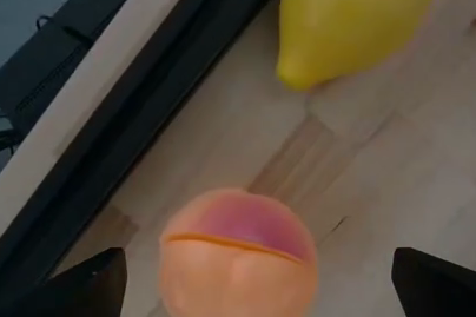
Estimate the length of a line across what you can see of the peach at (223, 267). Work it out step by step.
Physical span ≈ 4.8 cm
Endpoints: (159, 267), (316, 267)
Span in the image = 316 - 159 = 157 px
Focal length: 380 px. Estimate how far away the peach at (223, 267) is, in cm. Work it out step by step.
Distance from the camera = focal length × physical span / span in the image = 380 × 4.8 / 157 = 11.6 cm
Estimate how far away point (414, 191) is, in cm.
14.7
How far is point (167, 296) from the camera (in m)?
0.120
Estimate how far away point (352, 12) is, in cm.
11.1
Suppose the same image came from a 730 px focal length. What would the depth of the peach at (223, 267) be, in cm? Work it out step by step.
Distance from the camera = focal length × physical span / span in the image = 730 × 4.8 / 157 = 22.3 cm
